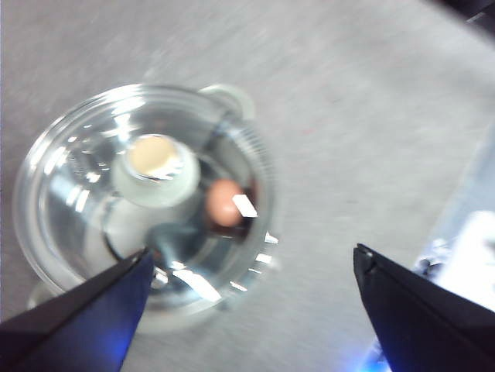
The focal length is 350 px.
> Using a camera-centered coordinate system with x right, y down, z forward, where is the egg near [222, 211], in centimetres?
(-3.6, 2.9, 40.7)
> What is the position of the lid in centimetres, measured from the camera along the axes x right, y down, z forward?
(-7.7, -1.5, 28.8)
